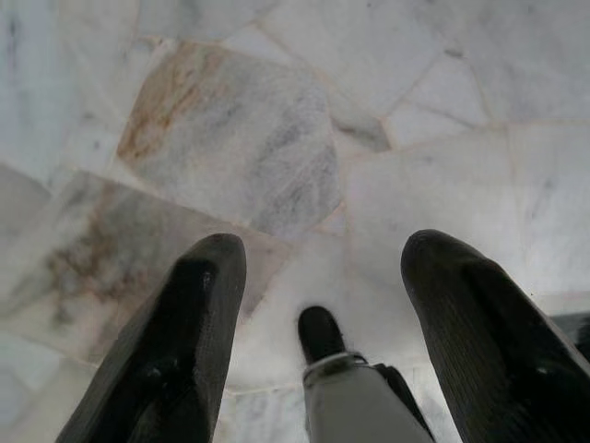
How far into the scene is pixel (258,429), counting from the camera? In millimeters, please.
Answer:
approx. 641 millimeters
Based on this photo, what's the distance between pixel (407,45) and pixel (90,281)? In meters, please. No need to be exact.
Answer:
approx. 0.74 meters
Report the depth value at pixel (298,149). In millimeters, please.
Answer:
approx. 703 millimeters
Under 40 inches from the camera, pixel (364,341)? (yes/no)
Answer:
yes
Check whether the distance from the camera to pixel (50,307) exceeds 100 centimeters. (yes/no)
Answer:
no
